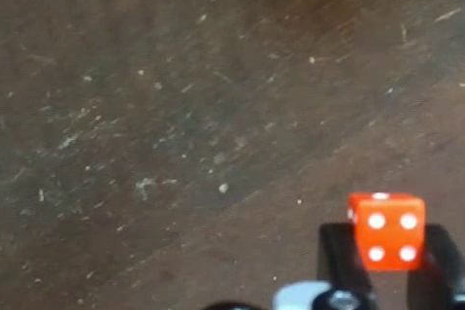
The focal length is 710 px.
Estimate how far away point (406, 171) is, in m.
0.267
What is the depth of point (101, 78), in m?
0.254
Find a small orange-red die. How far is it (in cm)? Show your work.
Location: (388, 234)
Endpoints: (387, 193), (387, 272)
Size in the image = 272 - 193 = 79 px
Physical size ≈ 1.8 cm
Depth = focal length * physical size / size in the image = 710 * 1.8 / 79 = 16.2 cm
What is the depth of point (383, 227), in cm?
16.1
